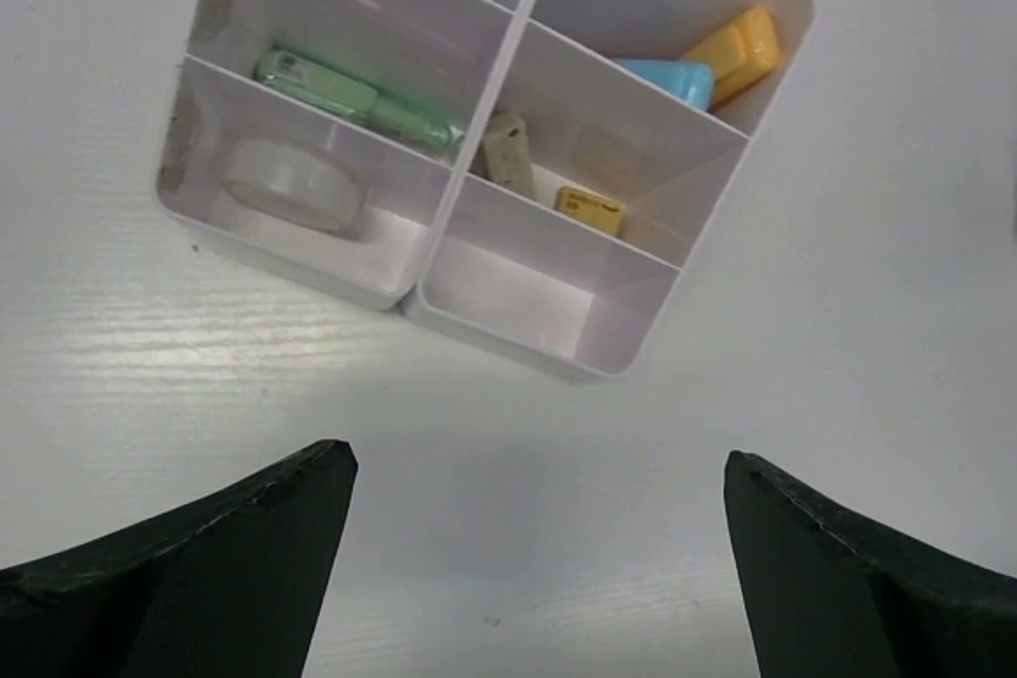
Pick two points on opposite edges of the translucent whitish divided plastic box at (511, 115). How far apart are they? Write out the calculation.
Actual size ≈ 19.3 cm
Opposite edges: (199, 6), (724, 190)
Size in pixels = √((724 − 199)² + (190 − 6)²) = 556 px
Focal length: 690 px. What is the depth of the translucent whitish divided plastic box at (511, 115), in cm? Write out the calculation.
Distance = focal length × actual size ÷ size in pixels = 690 × 19.3 ÷ 556 = 24.0 cm
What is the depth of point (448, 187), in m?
0.24
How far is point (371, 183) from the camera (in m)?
0.28
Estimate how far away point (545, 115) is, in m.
0.29
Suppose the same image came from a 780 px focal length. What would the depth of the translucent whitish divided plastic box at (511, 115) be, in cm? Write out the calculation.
Distance = focal length × actual size ÷ size in pixels = 780 × 19.3 ÷ 556 = 27.1 cm
